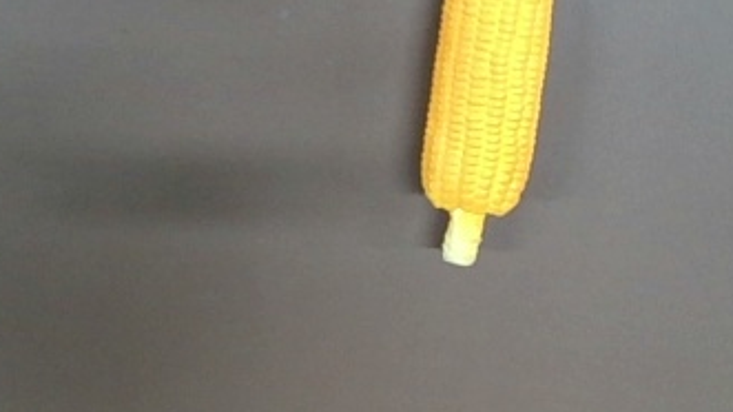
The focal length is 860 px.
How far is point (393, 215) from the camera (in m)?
0.441
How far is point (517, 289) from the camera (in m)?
0.447
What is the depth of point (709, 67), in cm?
40.2
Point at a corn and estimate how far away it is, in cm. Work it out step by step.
Pixel: (497, 43)
Opposite edges: (438, 19), (550, 36)
Span in the image = √((550 − 438)² + (36 − 19)²) = 113 px
True span ≈ 4.9 cm
Depth = focal length × true span ÷ span in the image = 860 × 4.9 ÷ 113 = 37.3 cm
